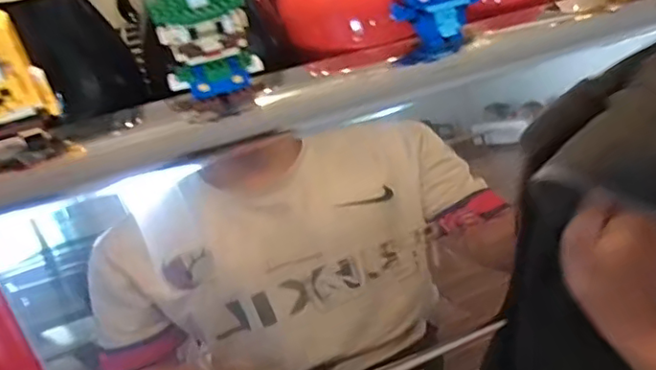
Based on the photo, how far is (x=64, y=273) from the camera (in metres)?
0.647

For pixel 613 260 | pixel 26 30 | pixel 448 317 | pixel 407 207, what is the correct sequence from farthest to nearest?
pixel 448 317 → pixel 407 207 → pixel 613 260 → pixel 26 30

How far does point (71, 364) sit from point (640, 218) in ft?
1.861

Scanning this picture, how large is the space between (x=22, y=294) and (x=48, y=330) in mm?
46

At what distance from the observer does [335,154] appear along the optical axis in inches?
26.79

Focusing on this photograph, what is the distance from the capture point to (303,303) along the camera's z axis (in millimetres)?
681

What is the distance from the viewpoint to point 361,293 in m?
0.685

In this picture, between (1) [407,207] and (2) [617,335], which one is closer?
(2) [617,335]

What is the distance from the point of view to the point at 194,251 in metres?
0.649

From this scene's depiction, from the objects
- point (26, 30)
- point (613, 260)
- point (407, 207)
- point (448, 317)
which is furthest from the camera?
point (448, 317)

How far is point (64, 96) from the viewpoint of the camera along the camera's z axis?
1.034 ft

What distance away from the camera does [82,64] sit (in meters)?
0.314

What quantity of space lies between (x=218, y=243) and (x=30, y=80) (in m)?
0.397

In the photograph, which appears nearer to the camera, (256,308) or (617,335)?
(617,335)

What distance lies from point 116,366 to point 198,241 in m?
0.158

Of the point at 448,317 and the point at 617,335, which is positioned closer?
the point at 617,335

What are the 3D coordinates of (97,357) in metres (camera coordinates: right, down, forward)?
(-0.237, 0.179, 0.668)

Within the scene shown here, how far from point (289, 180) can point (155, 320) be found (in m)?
0.213

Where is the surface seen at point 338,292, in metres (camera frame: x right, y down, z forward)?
(0.014, 0.121, 0.679)

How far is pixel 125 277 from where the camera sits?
2.207ft

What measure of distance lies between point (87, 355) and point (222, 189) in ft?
0.724

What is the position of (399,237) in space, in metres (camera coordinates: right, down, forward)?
(0.082, 0.058, 0.665)

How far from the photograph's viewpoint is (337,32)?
0.345 meters
